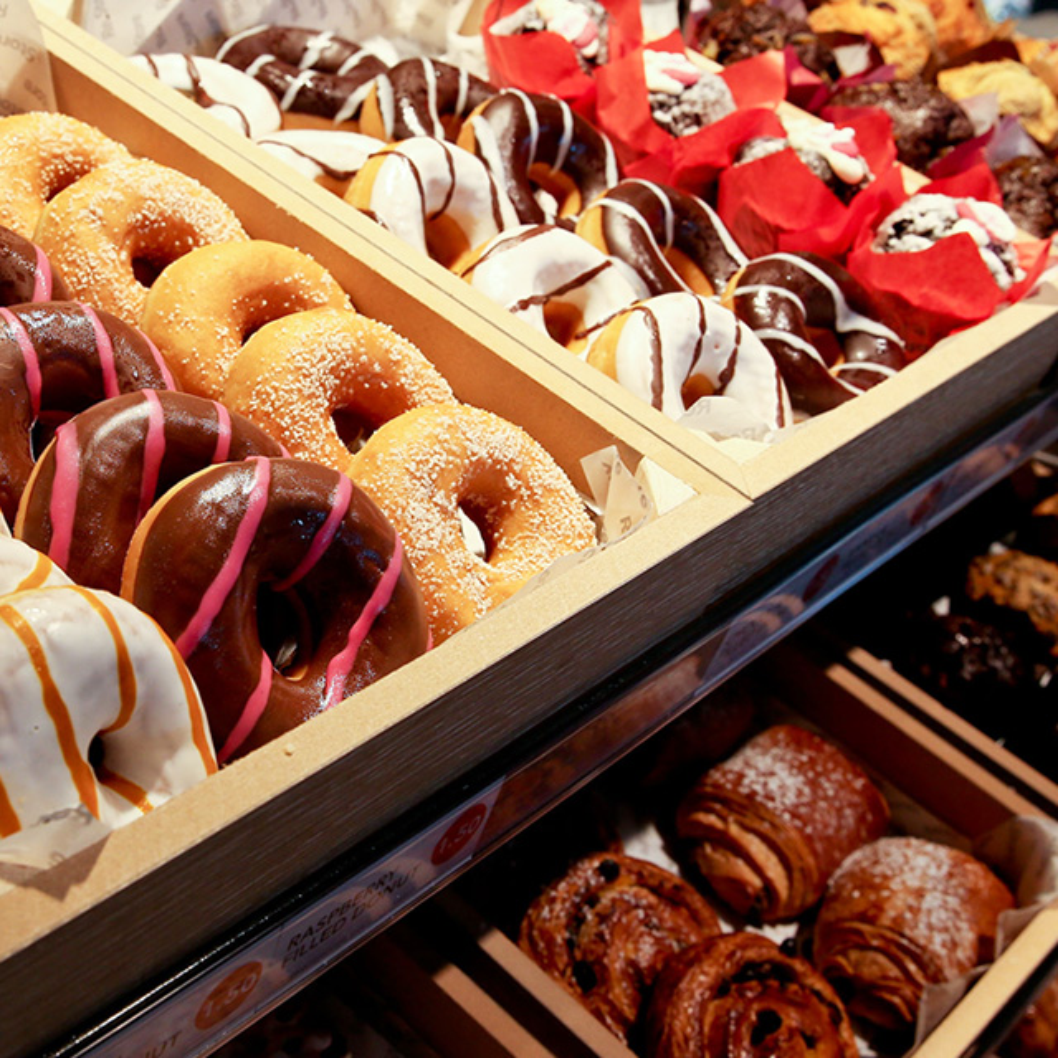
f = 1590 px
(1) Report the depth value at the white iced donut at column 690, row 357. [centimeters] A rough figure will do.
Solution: Maybe 68 cm.
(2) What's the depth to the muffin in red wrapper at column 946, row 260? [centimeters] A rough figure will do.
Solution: About 78 cm from the camera.
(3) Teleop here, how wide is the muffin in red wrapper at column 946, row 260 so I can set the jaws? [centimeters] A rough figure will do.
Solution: About 8 cm, judging by the image.
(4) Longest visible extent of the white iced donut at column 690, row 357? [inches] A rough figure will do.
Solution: About 3 in.
